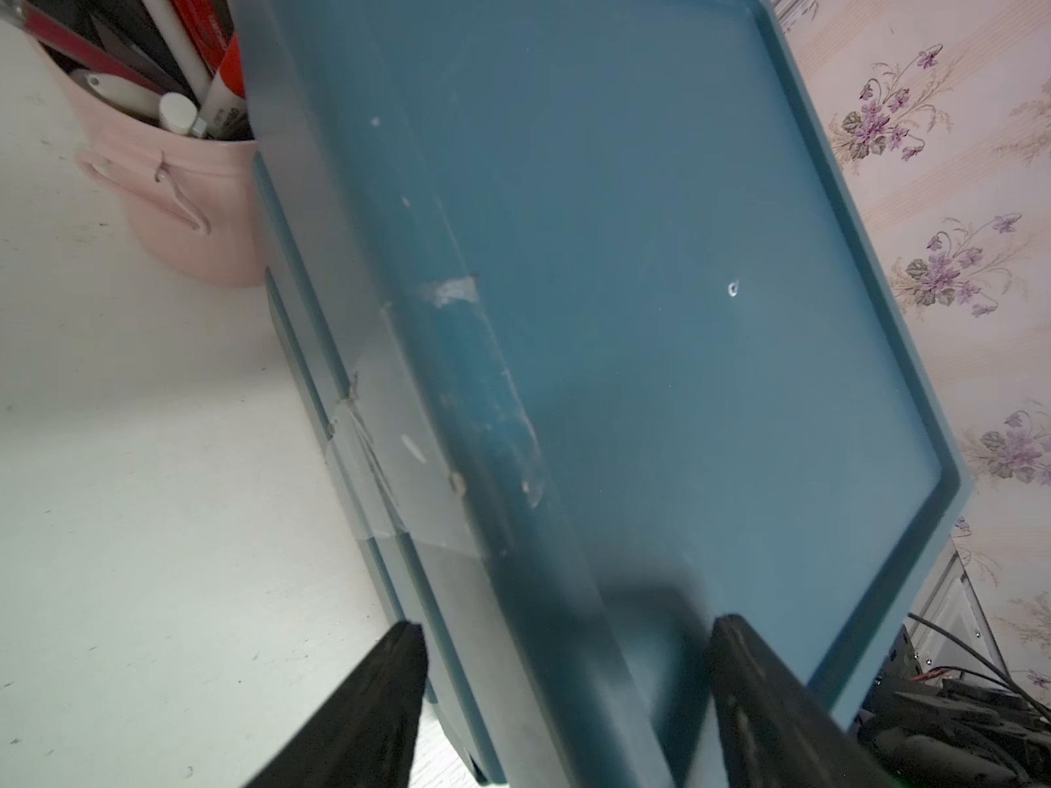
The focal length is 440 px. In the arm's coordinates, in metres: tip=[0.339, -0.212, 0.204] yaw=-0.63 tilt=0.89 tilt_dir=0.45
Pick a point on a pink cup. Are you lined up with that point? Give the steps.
Pink cup: at (180, 182)
Going straight down, the gripper lands at: (570, 638)
Offset right in the picture ~ -0.112 m
Offset up in the picture ~ 0.144 m
Picture right, in the arm's axes = (cos(yaw), sin(yaw)) = (cos(-0.63), sin(-0.63)) = (0.808, -0.589)
Picture up, in the arm's axes = (-sin(yaw), cos(yaw)) = (0.589, 0.808)
Move = offset right * picture right + offset up * picture up = -0.112 * (0.808, -0.589) + 0.144 * (0.589, 0.808) = (-0.006, 0.182) m
Goal = tip + move = (0.339, -0.212) + (-0.006, 0.182) = (0.333, -0.030) m
Distance to move = sqrt((-0.006)**2 + 0.182**2) = 0.182 m
Lined up (within 0.02 m)? 0.182 >= 0.02, so no
